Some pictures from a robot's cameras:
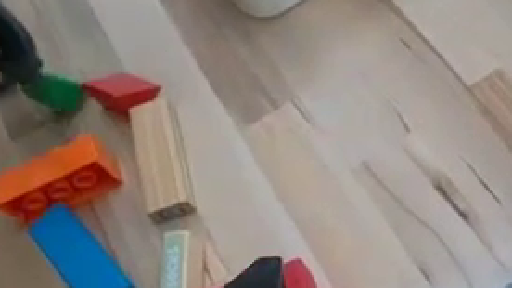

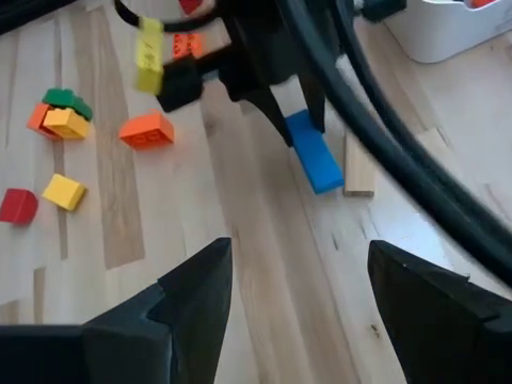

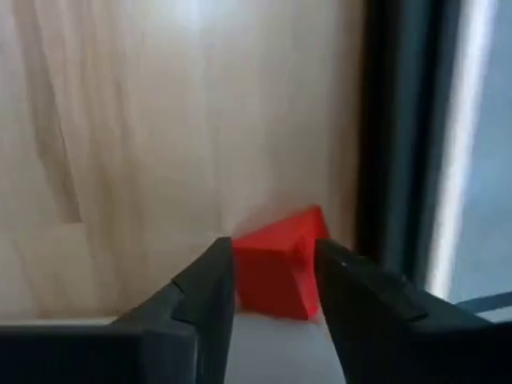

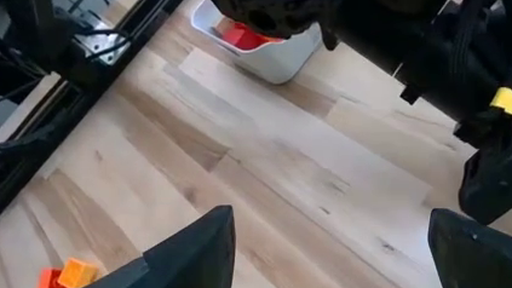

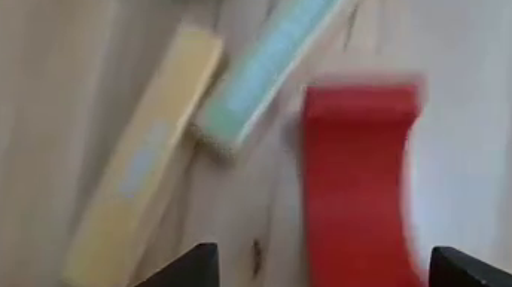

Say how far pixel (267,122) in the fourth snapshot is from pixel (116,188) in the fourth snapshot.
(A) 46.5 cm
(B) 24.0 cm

(B) 24.0 cm

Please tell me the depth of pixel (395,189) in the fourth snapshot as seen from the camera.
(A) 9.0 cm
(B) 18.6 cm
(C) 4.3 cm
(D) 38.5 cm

(D) 38.5 cm

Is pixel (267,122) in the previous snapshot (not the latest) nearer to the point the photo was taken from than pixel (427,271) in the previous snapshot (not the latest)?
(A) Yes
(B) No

(B) No

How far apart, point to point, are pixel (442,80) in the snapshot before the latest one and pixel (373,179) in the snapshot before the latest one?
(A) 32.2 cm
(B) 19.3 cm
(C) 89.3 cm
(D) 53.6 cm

(B) 19.3 cm

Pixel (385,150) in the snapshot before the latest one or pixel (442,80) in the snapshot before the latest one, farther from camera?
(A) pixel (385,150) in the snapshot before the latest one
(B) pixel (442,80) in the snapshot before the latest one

(A) pixel (385,150) in the snapshot before the latest one

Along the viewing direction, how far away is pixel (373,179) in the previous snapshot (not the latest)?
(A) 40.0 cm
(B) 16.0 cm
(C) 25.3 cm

(A) 40.0 cm

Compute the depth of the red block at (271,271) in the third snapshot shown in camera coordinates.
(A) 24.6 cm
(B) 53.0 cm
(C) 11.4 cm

(C) 11.4 cm

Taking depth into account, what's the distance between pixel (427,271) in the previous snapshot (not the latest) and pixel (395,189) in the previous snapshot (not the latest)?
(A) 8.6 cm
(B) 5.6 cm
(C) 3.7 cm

(A) 8.6 cm

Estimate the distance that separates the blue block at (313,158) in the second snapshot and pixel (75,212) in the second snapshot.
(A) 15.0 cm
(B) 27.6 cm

(B) 27.6 cm

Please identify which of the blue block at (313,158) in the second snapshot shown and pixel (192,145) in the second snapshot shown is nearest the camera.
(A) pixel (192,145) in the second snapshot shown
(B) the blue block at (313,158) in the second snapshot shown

(B) the blue block at (313,158) in the second snapshot shown

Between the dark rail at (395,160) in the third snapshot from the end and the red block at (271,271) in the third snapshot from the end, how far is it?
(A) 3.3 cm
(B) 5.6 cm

(B) 5.6 cm

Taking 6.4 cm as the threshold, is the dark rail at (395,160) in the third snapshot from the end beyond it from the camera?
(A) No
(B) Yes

(B) Yes

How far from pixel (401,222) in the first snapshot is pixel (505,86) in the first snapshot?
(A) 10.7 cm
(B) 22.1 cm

(A) 10.7 cm

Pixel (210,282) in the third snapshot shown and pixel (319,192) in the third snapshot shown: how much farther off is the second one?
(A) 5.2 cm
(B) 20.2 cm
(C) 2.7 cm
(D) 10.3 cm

(A) 5.2 cm

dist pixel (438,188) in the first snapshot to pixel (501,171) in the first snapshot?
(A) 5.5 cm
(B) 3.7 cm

(B) 3.7 cm

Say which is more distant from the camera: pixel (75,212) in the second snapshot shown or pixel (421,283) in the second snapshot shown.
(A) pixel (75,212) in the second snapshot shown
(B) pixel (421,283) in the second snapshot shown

(A) pixel (75,212) in the second snapshot shown

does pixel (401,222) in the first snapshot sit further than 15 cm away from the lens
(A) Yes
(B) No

(A) Yes

